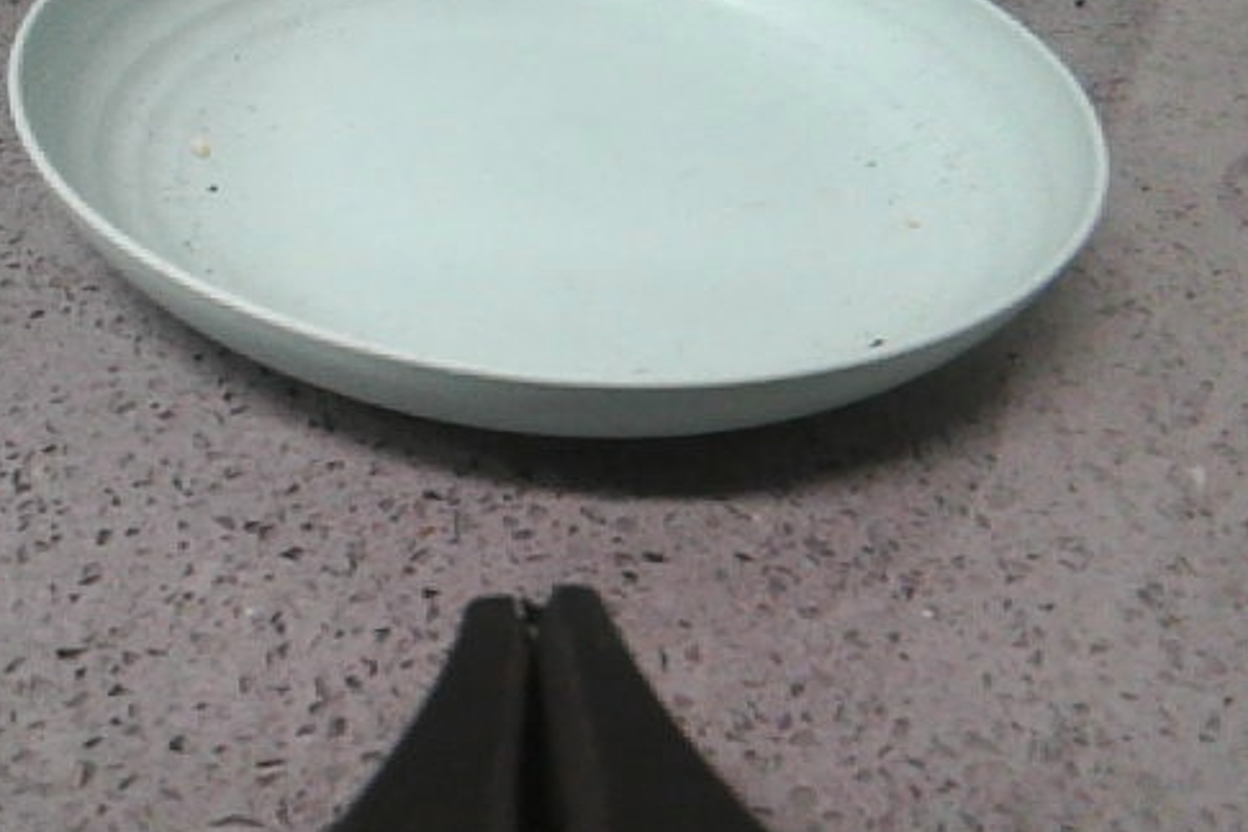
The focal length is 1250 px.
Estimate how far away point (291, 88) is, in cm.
27.4
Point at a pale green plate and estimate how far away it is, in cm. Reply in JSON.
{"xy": [530, 152], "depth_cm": 26.2}
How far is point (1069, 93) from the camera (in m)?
0.25
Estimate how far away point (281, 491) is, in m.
0.19
